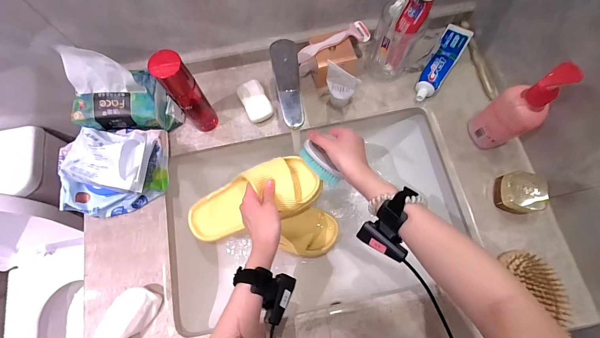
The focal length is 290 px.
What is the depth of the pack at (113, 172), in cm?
47.6
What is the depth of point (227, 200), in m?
0.470
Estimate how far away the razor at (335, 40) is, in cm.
50.7
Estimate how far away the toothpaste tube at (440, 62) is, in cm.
55.9
